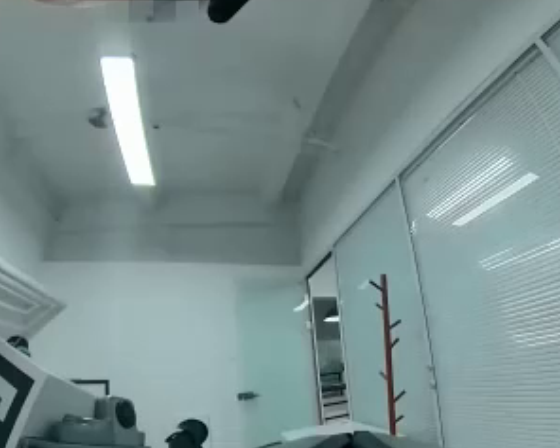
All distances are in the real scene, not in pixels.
range the spot at pixel (199,67) to the spot at pixel (237,129): 0.7 m
the spot at pixel (237,129) depth (from camera): 3.1 m
depth at the spot at pixel (199,67): 2.6 m
the spot at pixel (152,201) depth (from camera): 3.6 m
which nearer the spot at pixel (135,275) or the spot at pixel (333,63): the spot at pixel (333,63)
the spot at pixel (176,373) camera distance: 2.8 m
the spot at pixel (252,46) camera depth: 2.4 m
